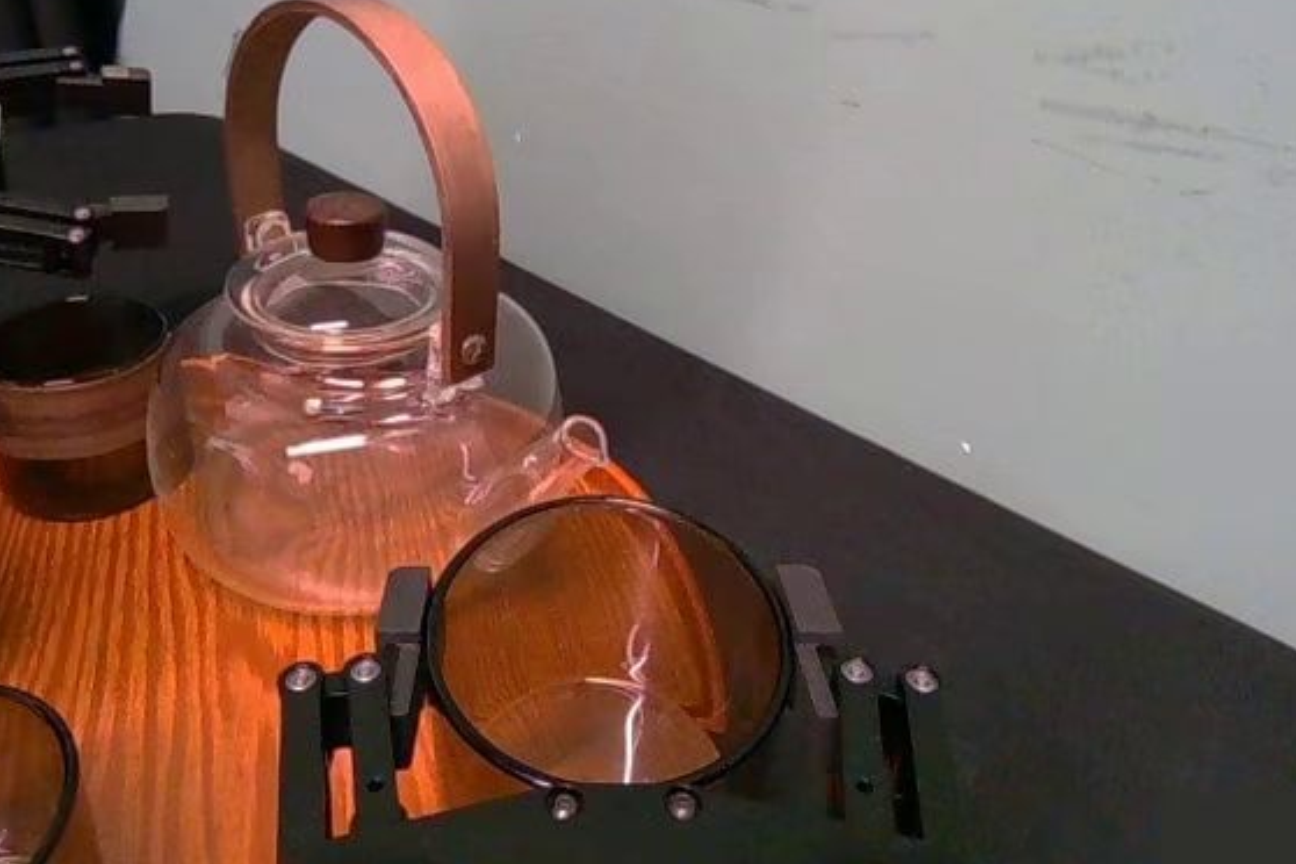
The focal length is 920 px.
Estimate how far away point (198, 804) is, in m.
0.235
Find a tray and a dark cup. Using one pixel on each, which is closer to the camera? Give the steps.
Tray: at (98, 621), depth ≈ 28.8 cm
Dark cup: at (89, 470), depth ≈ 31.9 cm
Depths: 28.8 < 31.9
Closer to the camera: tray
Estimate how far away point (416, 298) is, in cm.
29.9
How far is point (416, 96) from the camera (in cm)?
23.9
